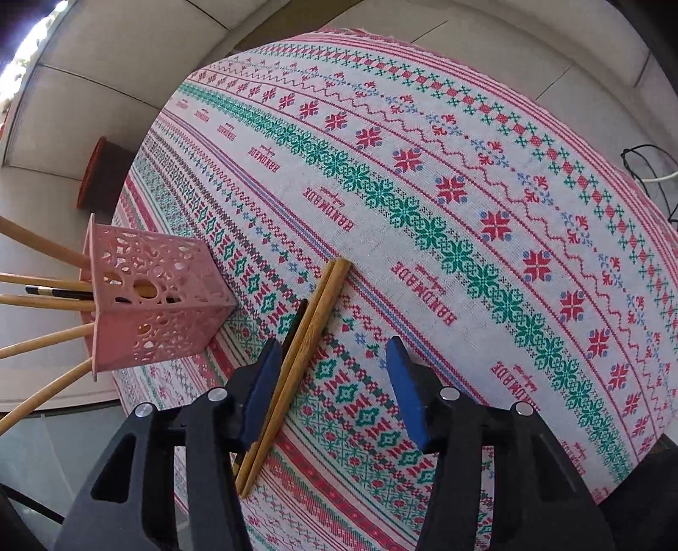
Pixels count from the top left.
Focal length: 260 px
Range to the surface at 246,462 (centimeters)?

15.1cm or so.

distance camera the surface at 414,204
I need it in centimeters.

Maybe 12.0cm.

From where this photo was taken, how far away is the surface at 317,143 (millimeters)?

The surface at 317,143 sits about 145mm away.

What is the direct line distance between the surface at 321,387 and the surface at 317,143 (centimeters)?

Roughly 14.3cm.

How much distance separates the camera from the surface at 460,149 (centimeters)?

10.9cm.

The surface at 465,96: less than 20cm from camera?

Yes

